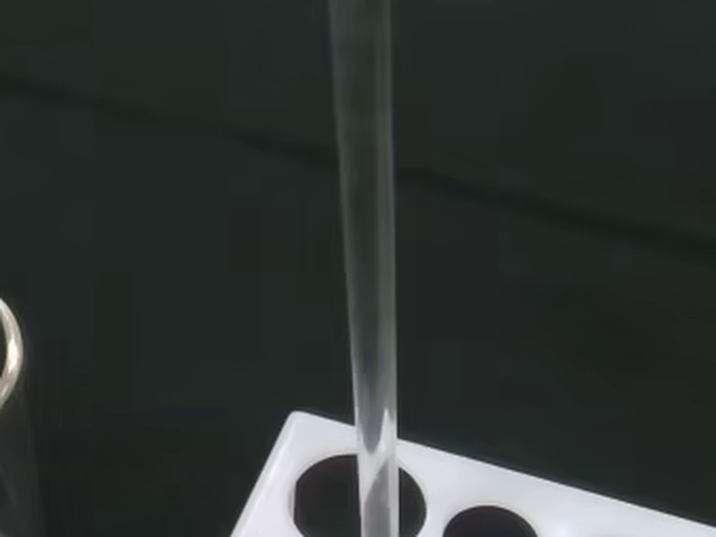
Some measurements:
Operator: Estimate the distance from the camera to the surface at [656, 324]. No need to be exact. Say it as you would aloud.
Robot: Eighteen inches.
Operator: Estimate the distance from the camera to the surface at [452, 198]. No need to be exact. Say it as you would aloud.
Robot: Twenty inches.
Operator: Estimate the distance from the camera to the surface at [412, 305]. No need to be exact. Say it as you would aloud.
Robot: Eighteen inches.
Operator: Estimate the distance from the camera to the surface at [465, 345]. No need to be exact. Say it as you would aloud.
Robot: Eighteen inches.
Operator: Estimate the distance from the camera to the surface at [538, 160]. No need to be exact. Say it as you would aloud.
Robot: Twenty-one inches.
